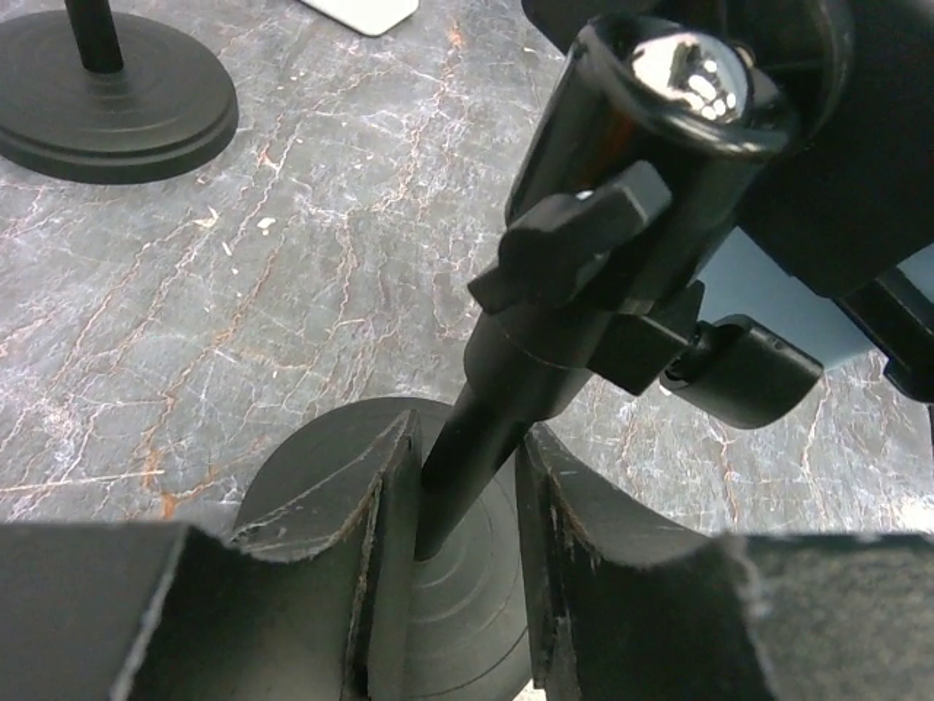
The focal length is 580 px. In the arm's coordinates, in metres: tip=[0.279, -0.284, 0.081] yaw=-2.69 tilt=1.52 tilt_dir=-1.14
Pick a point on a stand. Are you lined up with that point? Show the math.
Stand: at (118, 101)
Going straight down, the gripper lands at: (468, 424)
Error right in the image: about -0.152 m
Error up in the image: about 0.168 m
Image right, in the arm's axes = (cos(yaw), sin(yaw)) = (cos(-2.69), sin(-2.69)) = (-0.900, -0.436)
Image up, in the arm's axes = (-sin(yaw), cos(yaw)) = (0.436, -0.900)
Move = error right * image right + error up * image up = -0.152 * (-0.900, -0.436) + 0.168 * (0.436, -0.900) = (0.210, -0.085) m
Goal = tip + move = (0.279, -0.284) + (0.210, -0.085) = (0.489, -0.369) m
Distance to move = sqrt(0.210^2 + (-0.085)^2) = 0.227 m
Lined up (within 0.02 m)? 0.227 >= 0.02, so no
